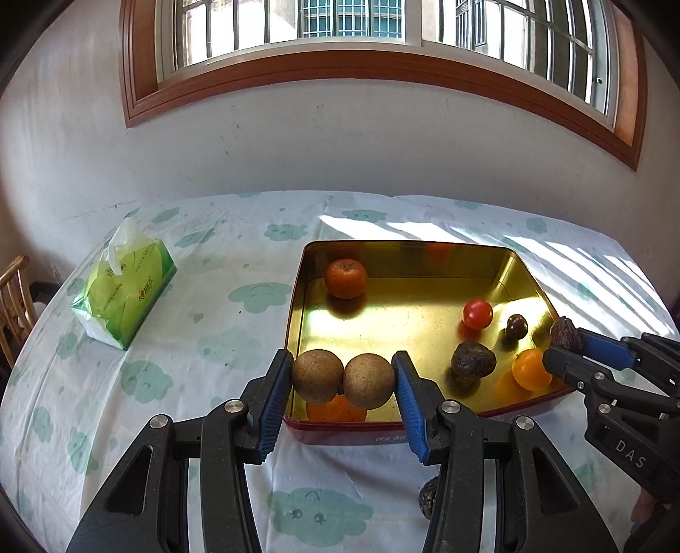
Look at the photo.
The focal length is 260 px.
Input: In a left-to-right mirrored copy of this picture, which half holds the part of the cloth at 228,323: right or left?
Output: right
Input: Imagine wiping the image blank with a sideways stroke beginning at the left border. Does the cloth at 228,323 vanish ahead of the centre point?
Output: yes
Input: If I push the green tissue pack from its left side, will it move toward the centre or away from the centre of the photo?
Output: toward the centre
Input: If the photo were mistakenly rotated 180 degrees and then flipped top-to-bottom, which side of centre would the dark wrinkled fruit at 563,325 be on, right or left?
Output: left
